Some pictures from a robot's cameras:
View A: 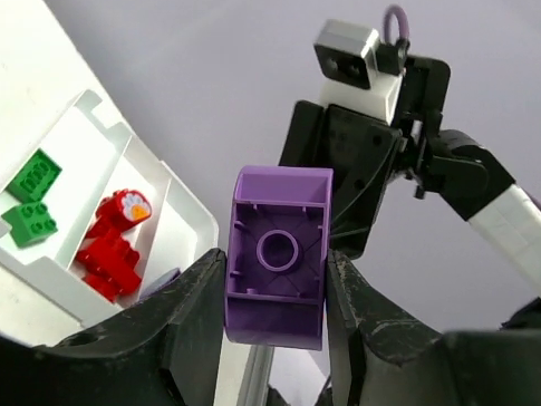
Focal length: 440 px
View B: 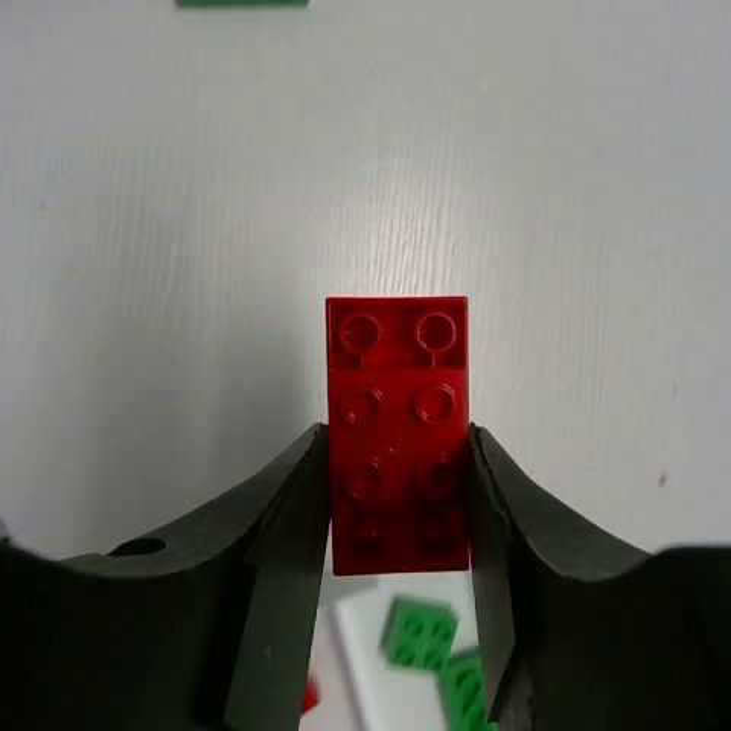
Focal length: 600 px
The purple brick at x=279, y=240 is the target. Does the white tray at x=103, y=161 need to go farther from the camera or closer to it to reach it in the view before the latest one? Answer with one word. closer
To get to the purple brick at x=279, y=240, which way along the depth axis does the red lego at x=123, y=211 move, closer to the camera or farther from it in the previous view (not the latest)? closer
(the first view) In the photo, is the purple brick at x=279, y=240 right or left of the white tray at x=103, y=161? right
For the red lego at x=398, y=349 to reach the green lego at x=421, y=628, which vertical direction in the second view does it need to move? down
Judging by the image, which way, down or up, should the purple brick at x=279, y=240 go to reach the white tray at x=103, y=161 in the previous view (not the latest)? up
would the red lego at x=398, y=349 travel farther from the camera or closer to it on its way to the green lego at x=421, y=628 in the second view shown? farther
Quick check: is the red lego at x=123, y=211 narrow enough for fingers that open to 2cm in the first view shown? no
